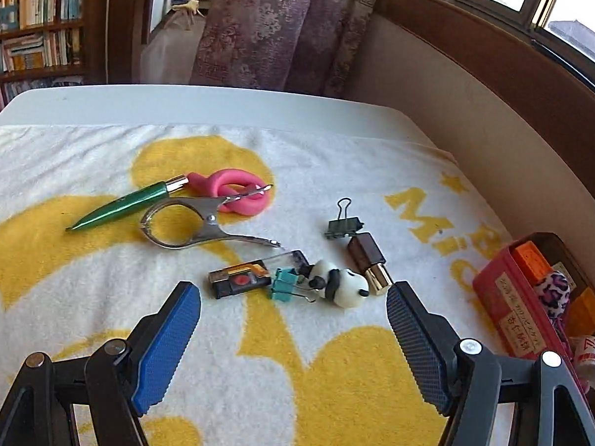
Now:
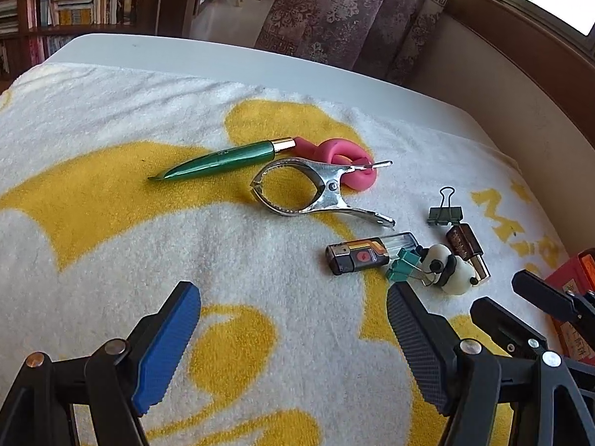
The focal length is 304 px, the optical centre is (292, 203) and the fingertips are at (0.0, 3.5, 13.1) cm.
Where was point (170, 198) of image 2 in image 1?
[82, 244]
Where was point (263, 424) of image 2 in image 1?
[151, 427]
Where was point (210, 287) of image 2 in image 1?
[108, 316]
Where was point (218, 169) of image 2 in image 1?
[119, 214]
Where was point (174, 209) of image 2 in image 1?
[85, 253]
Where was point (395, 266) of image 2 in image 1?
[274, 286]
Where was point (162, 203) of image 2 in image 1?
[76, 249]
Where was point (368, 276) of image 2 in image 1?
[251, 297]
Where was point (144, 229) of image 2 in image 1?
[62, 272]
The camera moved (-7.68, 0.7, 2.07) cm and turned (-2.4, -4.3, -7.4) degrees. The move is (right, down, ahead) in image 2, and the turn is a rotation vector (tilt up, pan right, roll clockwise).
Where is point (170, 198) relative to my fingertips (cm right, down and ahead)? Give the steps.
In image 1: (82, 244)
Lens distortion: too large to triangulate
Depth ≈ 20.2 cm
Right of the camera ≈ -8.6 cm
Down from the camera ≈ -0.4 cm
From the fingertips = (right, down, depth) − fingertips = (-8.6, -0.4, 20.2) − (0.0, 3.5, 13.1) = (-8.6, -3.9, 7.1) cm
Would the fingertips close on that exact spot? no
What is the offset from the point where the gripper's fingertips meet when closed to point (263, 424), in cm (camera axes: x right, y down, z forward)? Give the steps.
In image 1: (151, 427)
Lens distortion: too large to triangulate
Depth ≈ 12.3 cm
Right of the camera ≈ -1.5 cm
Down from the camera ≈ 11.1 cm
From the fingertips = (right, down, depth) − fingertips = (-1.5, 11.1, 12.3) − (0.0, 3.5, 13.1) = (-1.5, 7.6, -0.8) cm
Would the fingertips close on that exact spot? no
